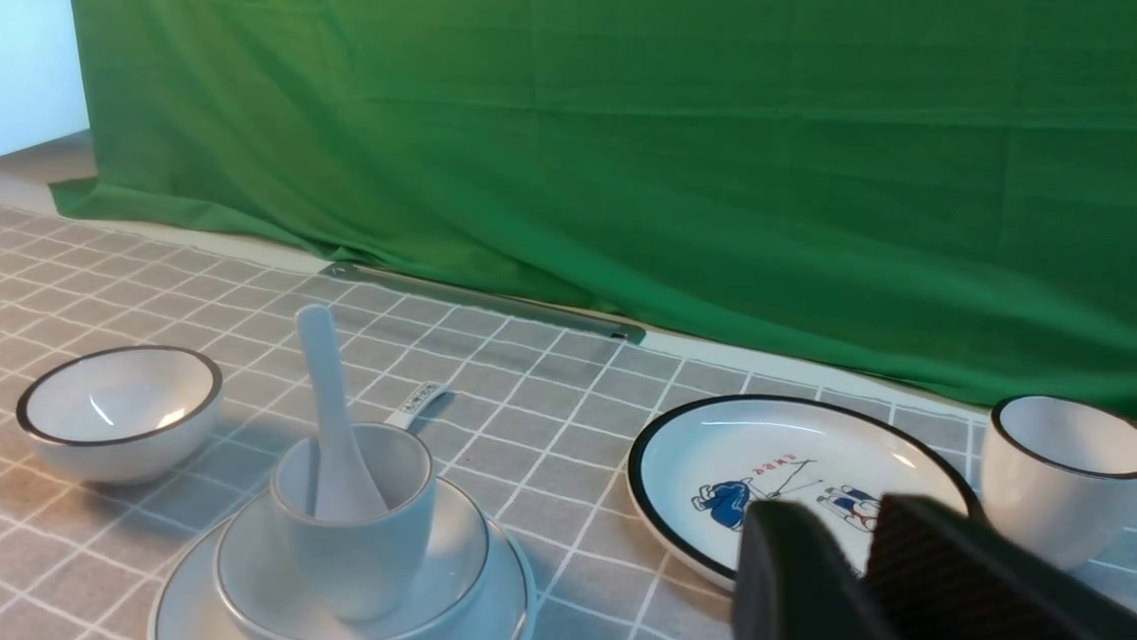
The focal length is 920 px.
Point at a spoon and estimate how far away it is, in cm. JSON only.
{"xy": [350, 500], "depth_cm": 42.7}
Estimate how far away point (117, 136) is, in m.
0.93
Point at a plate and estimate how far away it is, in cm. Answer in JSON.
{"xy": [737, 449], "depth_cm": 57.4}
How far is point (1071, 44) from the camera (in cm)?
55.1
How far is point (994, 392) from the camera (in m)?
0.63
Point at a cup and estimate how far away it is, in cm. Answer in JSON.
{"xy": [359, 556], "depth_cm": 39.7}
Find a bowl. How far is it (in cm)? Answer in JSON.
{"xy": [116, 412], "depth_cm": 56.9}
